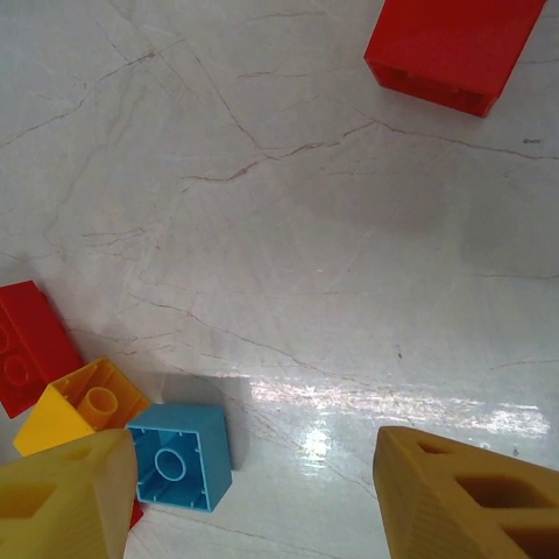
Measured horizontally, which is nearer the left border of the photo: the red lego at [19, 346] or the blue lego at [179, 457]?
the red lego
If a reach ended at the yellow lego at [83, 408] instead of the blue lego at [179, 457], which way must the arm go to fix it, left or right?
right
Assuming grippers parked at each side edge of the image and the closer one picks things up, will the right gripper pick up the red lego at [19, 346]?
no
